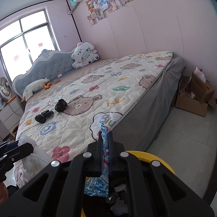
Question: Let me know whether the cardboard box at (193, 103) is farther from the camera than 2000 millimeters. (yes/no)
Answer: No

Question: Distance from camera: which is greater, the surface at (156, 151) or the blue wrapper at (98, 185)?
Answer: The surface at (156, 151)

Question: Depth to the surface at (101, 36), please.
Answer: Approximately 1775 millimeters

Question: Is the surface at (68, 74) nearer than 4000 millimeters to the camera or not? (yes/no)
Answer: Yes

